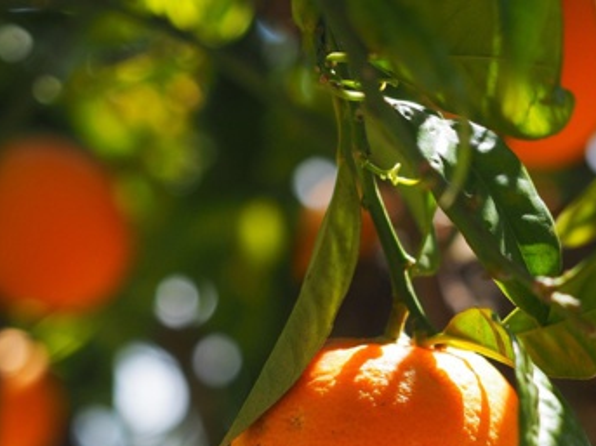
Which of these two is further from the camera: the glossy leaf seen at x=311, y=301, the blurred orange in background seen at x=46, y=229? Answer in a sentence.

The blurred orange in background is further.

